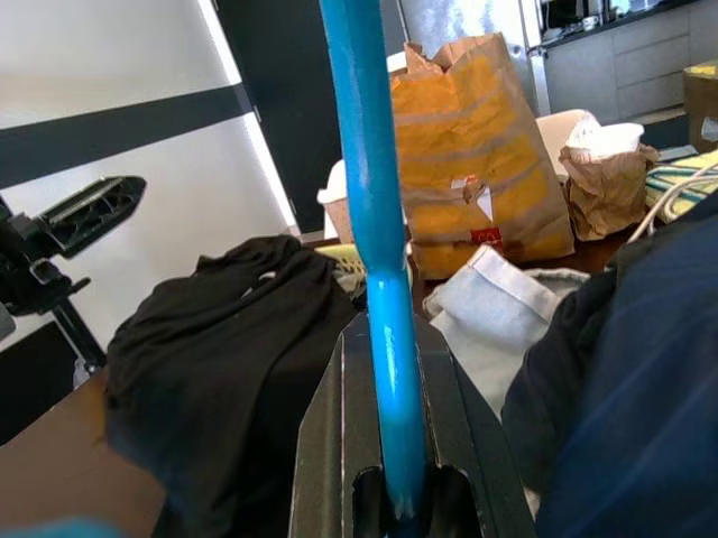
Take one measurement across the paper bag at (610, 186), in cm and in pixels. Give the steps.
True size ≈ 9.1 cm
Opposite edges: (609, 157), (612, 232)
Size in the image = √((612 - 609)² + (232 - 157)²) = 75 px
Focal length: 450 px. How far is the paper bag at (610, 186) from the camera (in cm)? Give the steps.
Depth = focal length × true size / size in the image = 450 × 9.1 / 75 = 54.6 cm
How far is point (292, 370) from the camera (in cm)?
33.1
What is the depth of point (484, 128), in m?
0.462
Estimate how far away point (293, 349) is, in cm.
35.1
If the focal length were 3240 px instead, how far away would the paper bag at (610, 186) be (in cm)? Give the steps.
Depth = focal length × true size / size in the image = 3240 × 9.1 / 75 = 393.1 cm
